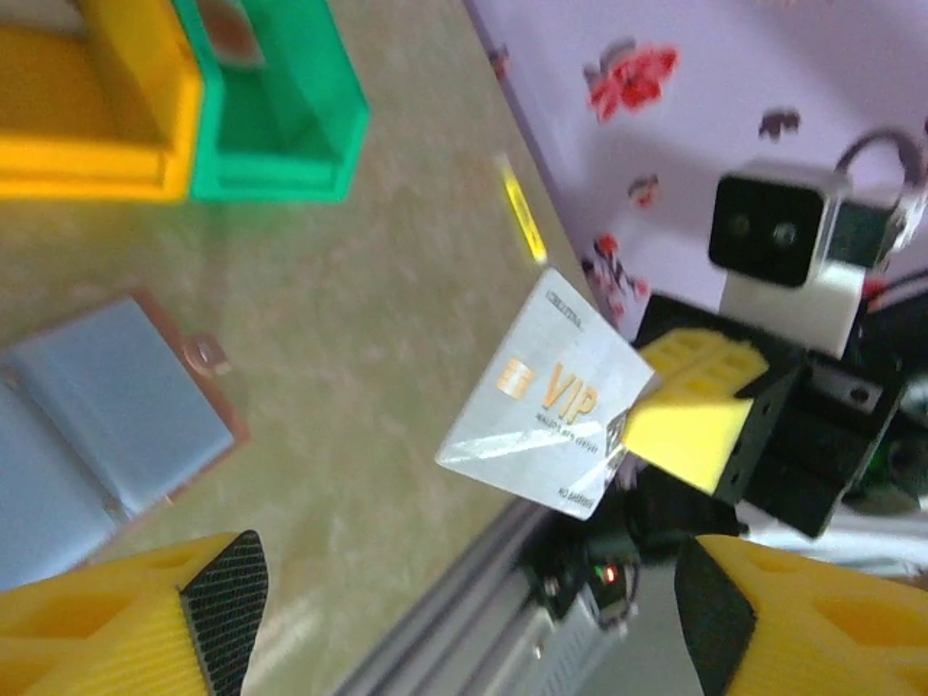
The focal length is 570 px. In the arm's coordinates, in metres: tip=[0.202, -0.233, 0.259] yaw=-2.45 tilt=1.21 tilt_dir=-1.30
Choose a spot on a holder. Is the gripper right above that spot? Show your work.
Holder: pixel (102, 421)
Going straight down, the gripper lands at: (54, 601)
Error right in the picture ≈ -0.009 m (measured in the arm's xy plane; from this camera angle, the point appears right of the landing spot)
Error up in the picture ≈ 0.079 m
Picture right, in the arm's axes = (cos(yaw), sin(yaw)) = (cos(-2.45), sin(-2.45)) = (-0.770, -0.638)
Picture up, in the arm's axes = (-sin(yaw), cos(yaw)) = (0.638, -0.770)
Move = error right · picture right + error up · picture up = -0.009 · (-0.770, -0.638) + 0.079 · (0.638, -0.770) = (0.057, -0.055) m
New position = tip + move = (0.202, -0.233) + (0.057, -0.055) = (0.259, -0.288) m
Length of the move = √(0.057² + (-0.055)²) = 0.079 m
Lined up (within 0.02 m)? 0.079 ≥ 0.02, so no
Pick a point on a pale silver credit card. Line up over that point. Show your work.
Pale silver credit card: pixel (548, 395)
Going straight down, the gripper lands at: (54, 601)
Error right in the picture ≈ 0.043 m
Error up in the picture ≈ 0.042 m
Picture right, in the arm's axes = (cos(yaw), sin(yaw)) = (cos(-2.45), sin(-2.45)) = (-0.770, -0.638)
Picture up, in the arm's axes = (-sin(yaw), cos(yaw)) = (0.638, -0.770)
Move = error right · picture right + error up · picture up = 0.043 · (-0.770, -0.638) + 0.042 · (0.638, -0.770) = (-0.006, -0.060) m
New position = tip + move = (0.202, -0.233) + (-0.006, -0.060) = (0.196, -0.293) m
Length of the move = √((-0.006)² + (-0.060)²) = 0.060 m
Lined up before moving (within 0.02 m)? 0.060 ≥ 0.02, so no
